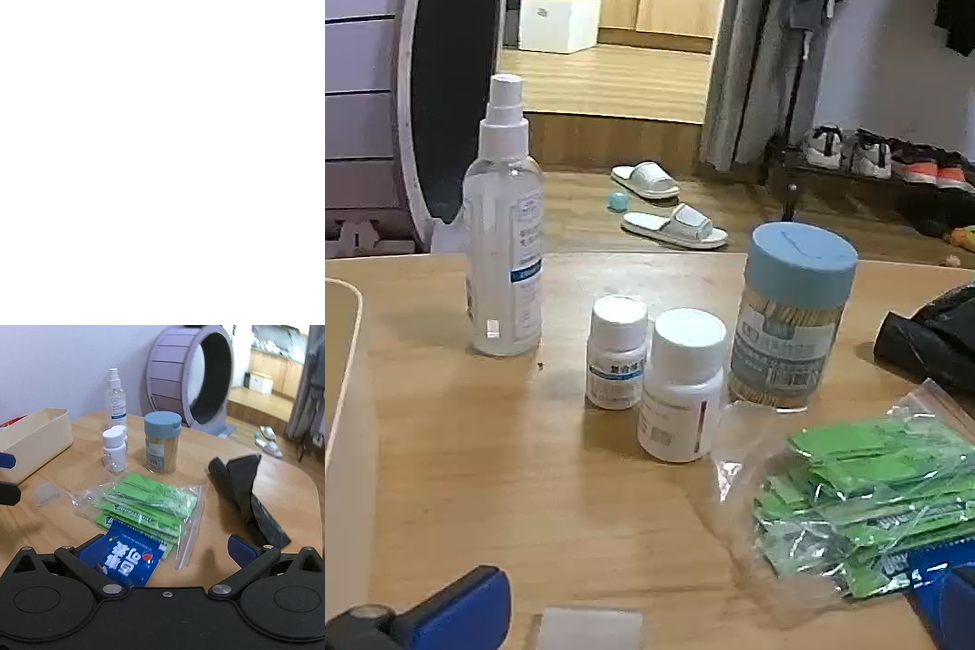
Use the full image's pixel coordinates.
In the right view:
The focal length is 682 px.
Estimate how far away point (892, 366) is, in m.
0.39
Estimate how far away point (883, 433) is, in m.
0.31
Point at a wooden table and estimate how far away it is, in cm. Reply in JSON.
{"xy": [551, 474], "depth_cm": 27.5}
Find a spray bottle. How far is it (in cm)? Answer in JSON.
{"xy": [503, 228], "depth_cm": 29.0}
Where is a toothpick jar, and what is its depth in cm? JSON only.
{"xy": [792, 318], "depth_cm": 29.9}
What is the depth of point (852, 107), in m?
1.94
